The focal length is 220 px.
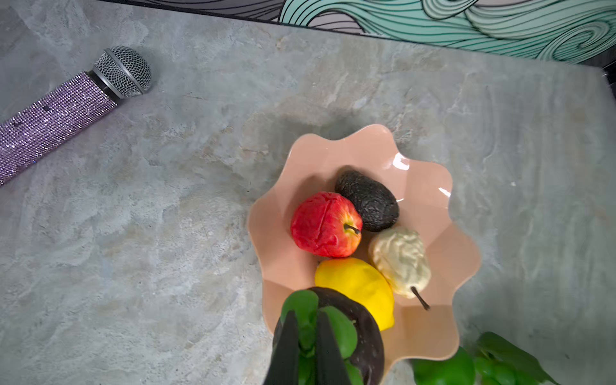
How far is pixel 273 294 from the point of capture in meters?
0.213

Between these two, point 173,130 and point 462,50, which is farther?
point 462,50

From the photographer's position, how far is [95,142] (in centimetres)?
26.7

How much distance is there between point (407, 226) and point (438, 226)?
35 mm

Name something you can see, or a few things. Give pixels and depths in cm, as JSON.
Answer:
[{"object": "glittery microphone", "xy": [59, 120], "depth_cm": 23.4}, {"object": "dark purple fruit", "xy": [366, 333], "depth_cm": 10.9}, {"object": "salmon fruit bowl", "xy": [366, 143], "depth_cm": 26.8}]

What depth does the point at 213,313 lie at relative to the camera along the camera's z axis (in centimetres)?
24.6

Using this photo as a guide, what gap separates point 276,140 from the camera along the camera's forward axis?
1.007 feet

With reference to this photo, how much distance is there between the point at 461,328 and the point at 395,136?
0.269 m

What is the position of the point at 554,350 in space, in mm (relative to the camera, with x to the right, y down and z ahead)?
(354, 200, 303)

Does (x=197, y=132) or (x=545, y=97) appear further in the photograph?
(x=545, y=97)

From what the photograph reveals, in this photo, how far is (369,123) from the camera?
33.9 cm

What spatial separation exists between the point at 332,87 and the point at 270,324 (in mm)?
317

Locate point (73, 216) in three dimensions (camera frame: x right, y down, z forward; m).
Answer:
(-0.262, 0.020, 0.246)

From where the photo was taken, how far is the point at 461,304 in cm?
29.6

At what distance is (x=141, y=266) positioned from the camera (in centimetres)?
24.5

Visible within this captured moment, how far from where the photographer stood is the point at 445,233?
0.259m

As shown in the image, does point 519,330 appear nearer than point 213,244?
No

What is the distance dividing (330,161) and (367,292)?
0.470ft
